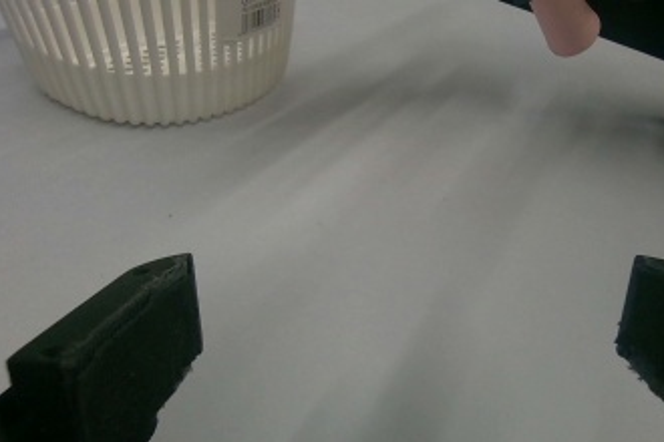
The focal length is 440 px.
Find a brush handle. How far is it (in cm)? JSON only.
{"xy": [570, 23], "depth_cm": 24.7}
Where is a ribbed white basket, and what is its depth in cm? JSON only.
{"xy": [131, 77], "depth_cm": 20.2}
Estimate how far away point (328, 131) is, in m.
0.262
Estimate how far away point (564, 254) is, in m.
0.229
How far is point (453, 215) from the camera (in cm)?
23.2
